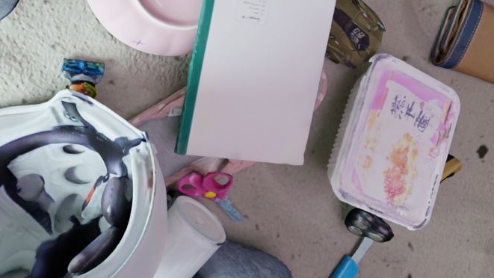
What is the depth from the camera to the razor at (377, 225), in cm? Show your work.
Edges: (346, 228), (461, 165)
Real size across the view: about 16.2 cm
Apparent size = sqrt((461 - 346)^2 + (228 - 165)^2) = 131 px
Focal length: about 690 px
Depth = focal length * real size / apparent size = 690 * 16.2 / 131 = 85.3 cm
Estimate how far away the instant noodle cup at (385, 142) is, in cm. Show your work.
Edges: (417, 68), (368, 213)
Real size across the view: about 17.4 cm
Apparent size = sqrt((417 - 368)^2 + (213 - 68)^2) = 153 px
Depth = focal length * real size / apparent size = 690 * 17.4 / 153 = 78.5 cm
